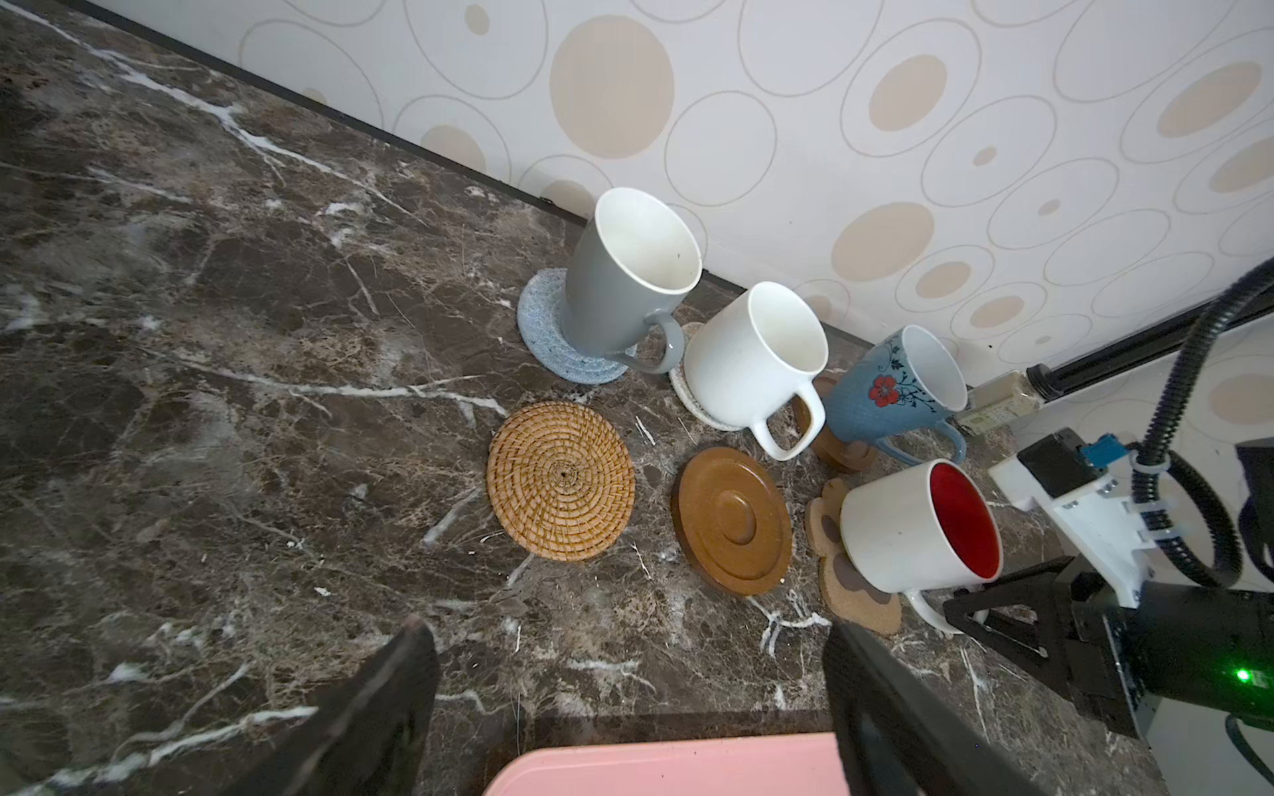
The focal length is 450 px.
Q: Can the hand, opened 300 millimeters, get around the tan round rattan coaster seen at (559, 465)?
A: Yes
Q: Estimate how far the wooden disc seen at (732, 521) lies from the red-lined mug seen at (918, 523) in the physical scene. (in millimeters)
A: 131 millimeters
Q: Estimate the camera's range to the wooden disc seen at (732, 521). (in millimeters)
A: 355 millimeters
